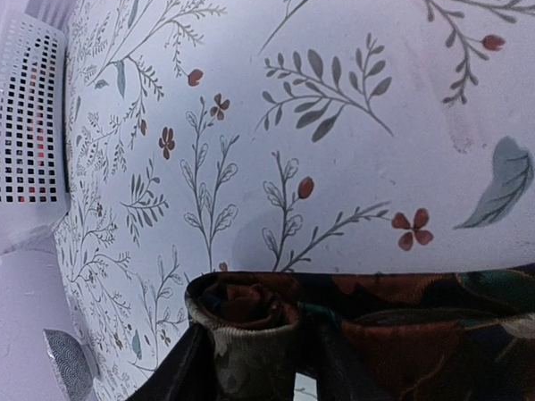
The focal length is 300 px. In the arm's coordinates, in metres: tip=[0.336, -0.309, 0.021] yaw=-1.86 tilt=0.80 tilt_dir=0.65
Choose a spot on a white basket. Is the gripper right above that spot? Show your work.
White basket: at (24, 195)
Spot straight below the gripper: (262, 336)
Error right in the picture: about -0.302 m
Error up in the picture: about 0.039 m
Picture right, in the arm's axes = (cos(yaw), sin(yaw)) = (cos(-1.86), sin(-1.86)) = (-0.285, -0.958)
Picture up, in the arm's axes = (-sin(yaw), cos(yaw)) = (0.958, -0.285)
Move = error right * picture right + error up * picture up = -0.302 * (-0.285, -0.958) + 0.039 * (0.958, -0.285) = (0.123, 0.278) m
New position = tip + move = (0.336, -0.309) + (0.123, 0.278) = (0.459, -0.031) m
Length of the move = sqrt(0.123^2 + 0.278^2) = 0.304 m
Lined up (within 0.02 m)? 0.304 >= 0.02, so no
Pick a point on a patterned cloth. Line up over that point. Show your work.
Patterned cloth: at (448, 336)
Spot straight below the gripper: (262, 336)
Error right in the picture: about 0.058 m
Error up in the picture: about 0.013 m
Picture right, in the arm's axes = (cos(yaw), sin(yaw)) = (cos(-1.86), sin(-1.86)) = (-0.285, -0.958)
Picture up, in the arm's axes = (-sin(yaw), cos(yaw)) = (0.958, -0.285)
Move = error right * picture right + error up * picture up = 0.058 * (-0.285, -0.958) + 0.013 * (0.958, -0.285) = (-0.004, -0.059) m
New position = tip + move = (0.336, -0.309) + (-0.004, -0.059) = (0.332, -0.368) m
Length of the move = sqrt((-0.004)^2 + (-0.059)^2) = 0.059 m
Lined up to begin with (within 0.02 m)? 0.059 >= 0.02, so no
